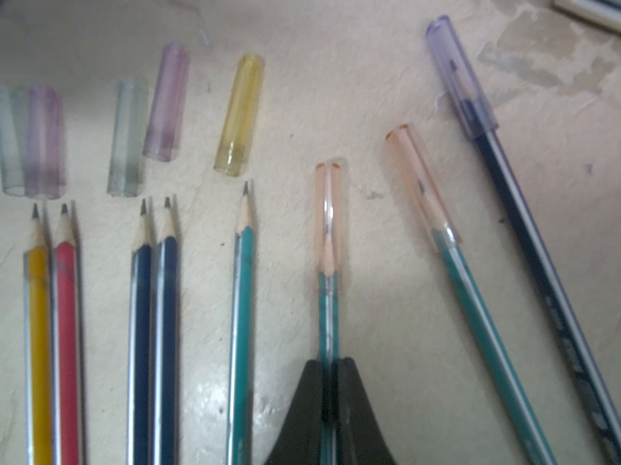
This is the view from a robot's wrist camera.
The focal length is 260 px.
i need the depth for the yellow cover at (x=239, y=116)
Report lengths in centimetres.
11.0
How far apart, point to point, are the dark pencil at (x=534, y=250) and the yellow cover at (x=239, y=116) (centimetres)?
12.3
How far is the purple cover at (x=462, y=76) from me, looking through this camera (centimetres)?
9.8
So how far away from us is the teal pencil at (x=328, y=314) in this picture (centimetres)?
10.1
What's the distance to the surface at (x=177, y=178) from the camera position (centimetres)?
11.8
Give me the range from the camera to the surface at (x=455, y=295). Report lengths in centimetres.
9.7
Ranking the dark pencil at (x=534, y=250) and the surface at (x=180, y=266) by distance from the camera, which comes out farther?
surface at (x=180, y=266)
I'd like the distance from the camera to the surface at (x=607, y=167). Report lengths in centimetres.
9.3
